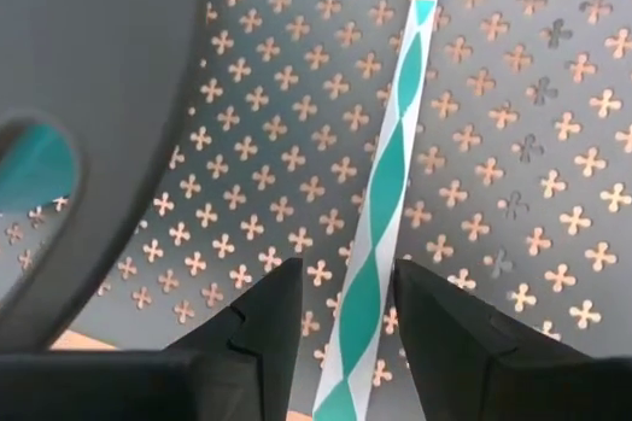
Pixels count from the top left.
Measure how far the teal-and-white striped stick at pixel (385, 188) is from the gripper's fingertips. approximately 2.7 centimetres
